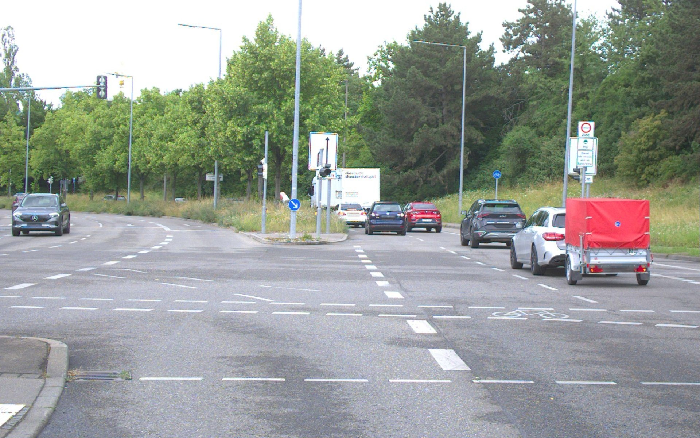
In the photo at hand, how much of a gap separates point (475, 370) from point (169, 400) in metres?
3.03

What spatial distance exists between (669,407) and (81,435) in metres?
4.29

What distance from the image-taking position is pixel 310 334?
13818 mm

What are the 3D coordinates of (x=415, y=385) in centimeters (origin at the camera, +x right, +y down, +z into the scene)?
(55, 138, 1013)

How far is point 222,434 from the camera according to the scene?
8.00m

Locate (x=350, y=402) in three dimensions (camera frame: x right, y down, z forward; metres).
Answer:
(0.02, 1.38, 9.24)

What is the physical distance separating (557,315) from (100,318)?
604cm

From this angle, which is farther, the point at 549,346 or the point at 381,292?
the point at 381,292

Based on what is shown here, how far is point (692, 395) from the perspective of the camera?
32.4 ft

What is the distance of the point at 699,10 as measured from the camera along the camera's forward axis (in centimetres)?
6912

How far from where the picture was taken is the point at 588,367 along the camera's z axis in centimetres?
1147

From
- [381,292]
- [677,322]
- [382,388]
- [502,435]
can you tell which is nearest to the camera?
[502,435]

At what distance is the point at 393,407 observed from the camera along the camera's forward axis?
360 inches

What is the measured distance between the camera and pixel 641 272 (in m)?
22.2

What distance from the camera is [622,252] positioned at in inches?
873

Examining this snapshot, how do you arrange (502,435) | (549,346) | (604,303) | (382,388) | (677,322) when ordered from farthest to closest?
(604,303) → (677,322) → (549,346) → (382,388) → (502,435)

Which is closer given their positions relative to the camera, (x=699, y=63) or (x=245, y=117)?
(x=245, y=117)

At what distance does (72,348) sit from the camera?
11118mm

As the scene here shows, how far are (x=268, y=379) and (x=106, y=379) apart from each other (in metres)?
1.34

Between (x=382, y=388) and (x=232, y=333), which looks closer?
(x=382, y=388)

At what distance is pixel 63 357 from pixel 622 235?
44.3 feet

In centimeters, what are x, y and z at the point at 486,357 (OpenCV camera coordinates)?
(133, 136, 1198)

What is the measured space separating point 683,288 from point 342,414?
1509 centimetres
